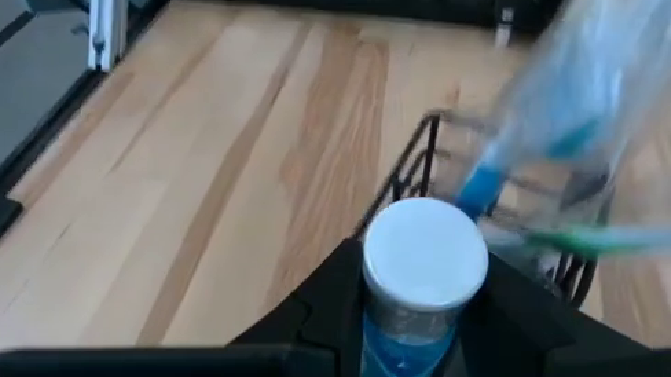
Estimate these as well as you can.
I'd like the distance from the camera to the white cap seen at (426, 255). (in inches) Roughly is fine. 3 inches
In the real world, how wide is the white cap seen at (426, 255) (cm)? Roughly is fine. 2 centimetres
